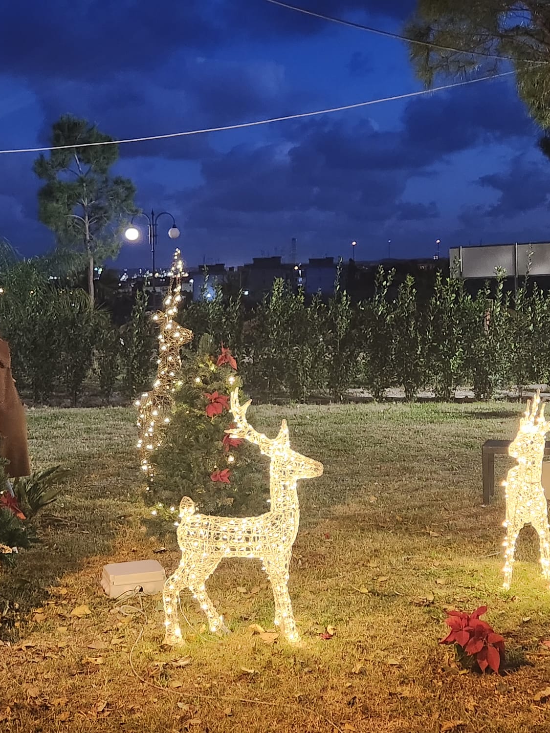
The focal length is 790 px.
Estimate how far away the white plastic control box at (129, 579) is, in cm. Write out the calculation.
Opposite edges: (100, 582), (165, 575)
Real span ≈ 38.8 cm
Span in the image = √((165 - 100)² + (582 - 575)²) = 65 px
Depth = focal length · real span / span in the image = 790 · 38.8 / 65 = 471.6 cm
